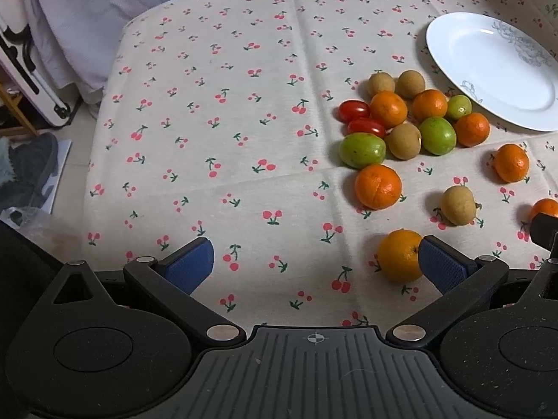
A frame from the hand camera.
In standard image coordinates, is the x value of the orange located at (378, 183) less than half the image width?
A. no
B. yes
A
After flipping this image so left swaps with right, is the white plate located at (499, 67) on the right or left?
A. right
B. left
B
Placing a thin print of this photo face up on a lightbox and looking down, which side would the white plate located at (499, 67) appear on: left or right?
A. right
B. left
A
